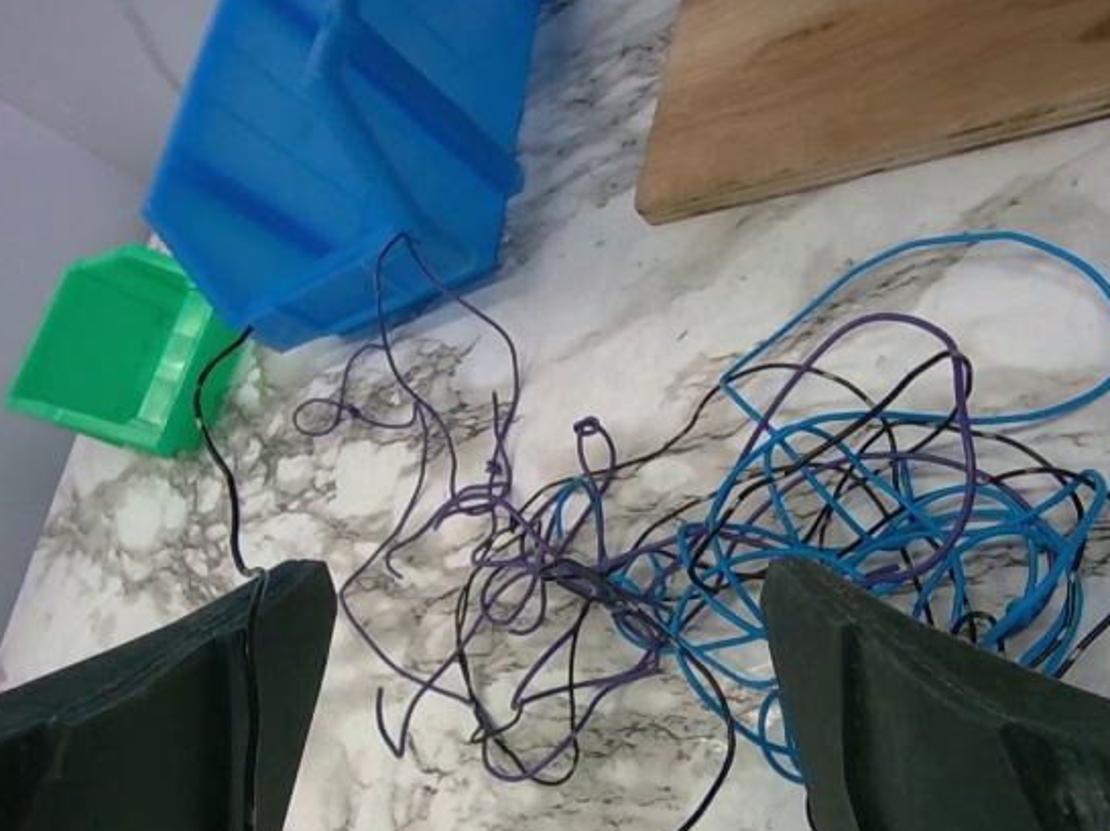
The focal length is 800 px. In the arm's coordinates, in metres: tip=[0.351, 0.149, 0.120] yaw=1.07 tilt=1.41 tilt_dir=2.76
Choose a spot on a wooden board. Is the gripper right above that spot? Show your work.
Wooden board: at (802, 84)
Where the gripper would land: (790, 684)
Offset right in the picture ≈ 0.045 m
Offset up in the picture ≈ 0.198 m
Picture right, in the arm's axes = (cos(yaw), sin(yaw)) = (cos(1.07), sin(1.07)) = (0.480, 0.877)
Picture up, in the arm's axes = (-sin(yaw), cos(yaw)) = (-0.877, 0.480)
Move = offset right × picture right + offset up × picture up = 0.045 × (0.480, 0.877) + 0.198 × (-0.877, 0.480) = (-0.152, 0.135) m
Target = tip + move = (0.351, 0.149) + (-0.152, 0.135) = (0.199, 0.284) m
Length of the move = √((-0.152)² + 0.135²) = 0.203 m
Lined up (within 0.02 m)? 0.203 ≥ 0.02, so no
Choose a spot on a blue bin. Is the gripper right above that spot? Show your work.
Blue bin: at (350, 114)
Where the gripper would land: (790, 684)
Offset right in the picture ≈ -0.101 m
Offset up in the picture ≈ 0.216 m
Picture right, in the arm's axes = (cos(yaw), sin(yaw)) = (cos(1.07), sin(1.07)) = (0.480, 0.877)
Picture up, in the arm's axes = (-sin(yaw), cos(yaw)) = (-0.877, 0.480)
Move = offset right × picture right + offset up × picture up = -0.101 × (0.480, 0.877) + 0.216 × (-0.877, 0.480) = (-0.238, 0.015) m
Target = tip + move = (0.351, 0.149) + (-0.238, 0.015) = (0.113, 0.164) m
Length of the move = √((-0.238)² + 0.015²) = 0.238 m
Lined up (within 0.02 m)? 0.238 ≥ 0.02, so no
